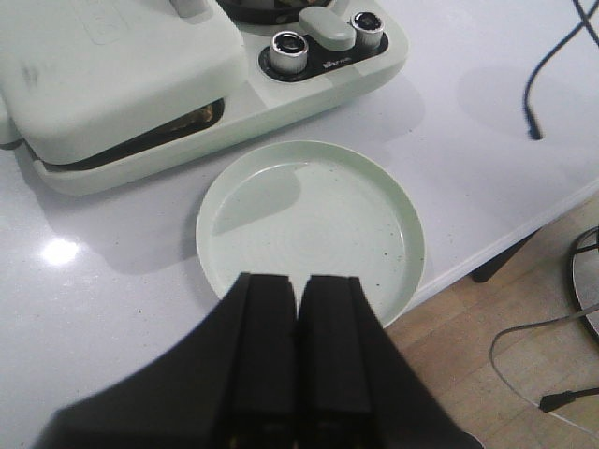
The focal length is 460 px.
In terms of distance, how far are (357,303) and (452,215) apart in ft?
1.136

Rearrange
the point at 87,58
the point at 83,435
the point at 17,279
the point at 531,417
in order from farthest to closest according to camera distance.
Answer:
the point at 531,417 → the point at 17,279 → the point at 87,58 → the point at 83,435

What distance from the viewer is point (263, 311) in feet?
0.315

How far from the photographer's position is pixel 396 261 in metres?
0.384

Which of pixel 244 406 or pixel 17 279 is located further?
pixel 17 279

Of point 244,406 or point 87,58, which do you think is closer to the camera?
point 244,406

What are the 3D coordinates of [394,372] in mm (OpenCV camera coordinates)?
(16, 28, 78)

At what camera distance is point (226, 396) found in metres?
0.070

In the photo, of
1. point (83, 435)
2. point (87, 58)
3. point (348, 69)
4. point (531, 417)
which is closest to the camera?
point (83, 435)

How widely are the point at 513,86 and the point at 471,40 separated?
3.18 inches

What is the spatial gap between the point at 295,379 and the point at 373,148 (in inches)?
15.42

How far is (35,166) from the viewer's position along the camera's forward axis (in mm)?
325

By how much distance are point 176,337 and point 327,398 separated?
0.287 metres

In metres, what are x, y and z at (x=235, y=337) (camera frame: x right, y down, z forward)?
(-0.012, 0.024, 0.084)

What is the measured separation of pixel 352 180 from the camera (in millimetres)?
422

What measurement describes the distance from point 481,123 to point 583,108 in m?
0.135

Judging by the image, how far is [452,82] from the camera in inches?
20.38

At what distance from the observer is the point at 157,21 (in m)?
0.330

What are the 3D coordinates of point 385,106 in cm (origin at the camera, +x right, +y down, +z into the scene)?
(9.0, -10.3, 48.5)

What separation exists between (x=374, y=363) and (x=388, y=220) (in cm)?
33.1

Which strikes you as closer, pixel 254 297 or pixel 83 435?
pixel 83 435

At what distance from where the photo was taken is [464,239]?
16.11 inches

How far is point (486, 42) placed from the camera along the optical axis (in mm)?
562
